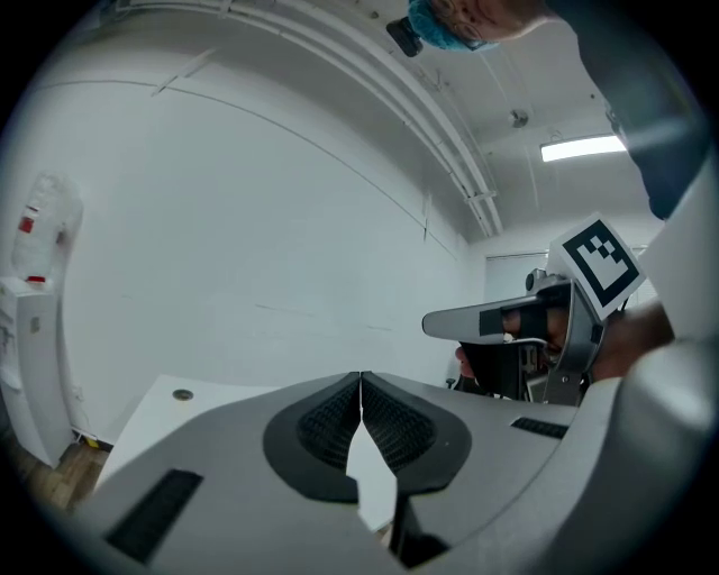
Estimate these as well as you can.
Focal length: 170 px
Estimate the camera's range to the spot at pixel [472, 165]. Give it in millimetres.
Around 1208 millimetres.
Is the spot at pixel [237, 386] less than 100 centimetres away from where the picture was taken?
Yep.
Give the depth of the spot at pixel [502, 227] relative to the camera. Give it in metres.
Around 2.014 metres.
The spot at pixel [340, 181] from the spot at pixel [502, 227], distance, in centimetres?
Around 248.7 centimetres.
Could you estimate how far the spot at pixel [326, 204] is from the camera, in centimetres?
Around 95.3 centimetres.
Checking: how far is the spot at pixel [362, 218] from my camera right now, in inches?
Around 44.1 inches.
